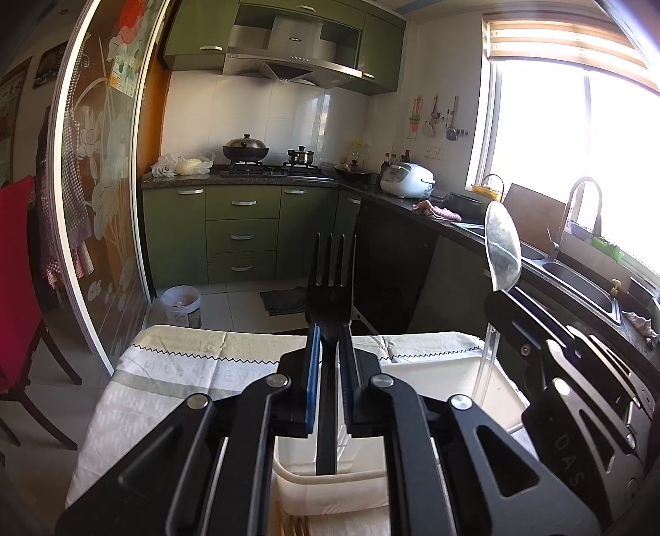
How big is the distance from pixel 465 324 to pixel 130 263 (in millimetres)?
1585

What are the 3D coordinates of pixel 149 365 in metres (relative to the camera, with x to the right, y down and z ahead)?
(-0.239, 0.128, 0.260)

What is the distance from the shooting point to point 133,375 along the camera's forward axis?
0.775 ft

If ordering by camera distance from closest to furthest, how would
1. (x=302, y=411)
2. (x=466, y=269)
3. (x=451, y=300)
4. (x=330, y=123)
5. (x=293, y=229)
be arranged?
(x=302, y=411)
(x=466, y=269)
(x=451, y=300)
(x=293, y=229)
(x=330, y=123)

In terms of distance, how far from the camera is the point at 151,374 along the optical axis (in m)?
0.250

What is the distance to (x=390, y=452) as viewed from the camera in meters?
0.053

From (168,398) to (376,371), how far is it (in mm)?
273

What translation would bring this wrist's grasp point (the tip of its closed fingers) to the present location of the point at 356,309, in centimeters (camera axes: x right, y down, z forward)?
(18.2, 21.9, 148.1)

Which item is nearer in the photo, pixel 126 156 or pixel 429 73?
pixel 126 156

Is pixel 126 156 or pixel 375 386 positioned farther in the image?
pixel 126 156

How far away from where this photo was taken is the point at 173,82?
124.0 centimetres

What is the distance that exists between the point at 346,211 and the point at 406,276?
644 mm

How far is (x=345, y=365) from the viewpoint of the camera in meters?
0.091

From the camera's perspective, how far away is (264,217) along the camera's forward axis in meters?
1.537

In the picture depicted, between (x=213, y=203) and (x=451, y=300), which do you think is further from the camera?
(x=213, y=203)

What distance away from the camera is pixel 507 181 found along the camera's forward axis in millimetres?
1171

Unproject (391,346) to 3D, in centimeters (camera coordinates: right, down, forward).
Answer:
(9.9, 11.9, 37.7)

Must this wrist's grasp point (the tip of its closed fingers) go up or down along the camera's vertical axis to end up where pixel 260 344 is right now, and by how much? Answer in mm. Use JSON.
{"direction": "down", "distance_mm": 71}

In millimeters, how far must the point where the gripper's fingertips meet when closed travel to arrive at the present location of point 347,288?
28

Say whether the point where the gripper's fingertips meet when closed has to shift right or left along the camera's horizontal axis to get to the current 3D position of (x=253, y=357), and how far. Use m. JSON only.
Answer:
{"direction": "left", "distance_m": 0.100}

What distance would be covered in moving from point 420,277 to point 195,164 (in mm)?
1491

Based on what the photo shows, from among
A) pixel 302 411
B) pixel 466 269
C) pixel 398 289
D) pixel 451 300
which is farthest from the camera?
pixel 398 289

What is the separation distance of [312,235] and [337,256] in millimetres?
1621

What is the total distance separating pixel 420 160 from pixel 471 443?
1906mm

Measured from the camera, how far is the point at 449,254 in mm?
911

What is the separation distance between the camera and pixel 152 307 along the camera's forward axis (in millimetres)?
1343

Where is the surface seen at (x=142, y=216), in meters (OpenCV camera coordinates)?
(-1.116, -0.322, 1.203)
